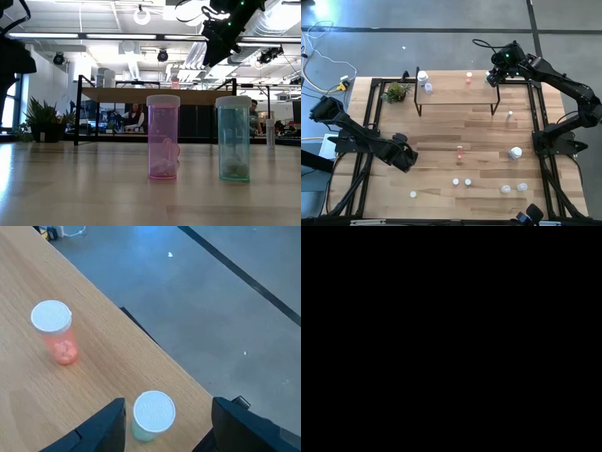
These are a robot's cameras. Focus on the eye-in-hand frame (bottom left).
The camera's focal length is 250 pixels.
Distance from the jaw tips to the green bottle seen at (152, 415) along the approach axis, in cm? 3.6
